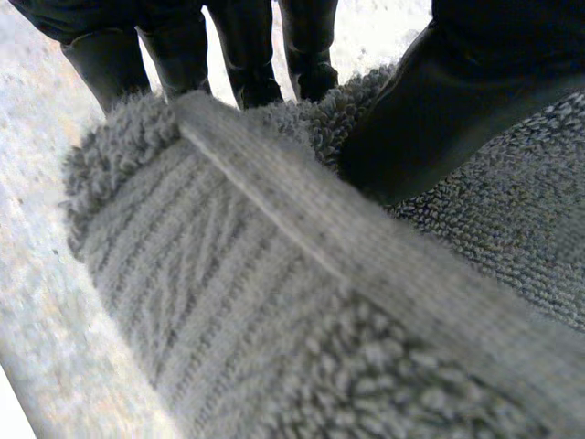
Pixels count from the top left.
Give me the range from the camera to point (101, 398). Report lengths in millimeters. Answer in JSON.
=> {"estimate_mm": 525}
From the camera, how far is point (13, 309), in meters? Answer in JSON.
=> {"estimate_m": 0.518}
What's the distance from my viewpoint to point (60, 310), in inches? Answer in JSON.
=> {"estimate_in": 20.8}
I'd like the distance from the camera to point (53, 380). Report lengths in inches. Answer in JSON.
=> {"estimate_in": 20.3}
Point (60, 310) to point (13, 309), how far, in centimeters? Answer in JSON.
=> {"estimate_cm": 6.4}
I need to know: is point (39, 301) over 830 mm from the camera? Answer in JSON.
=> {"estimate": false}
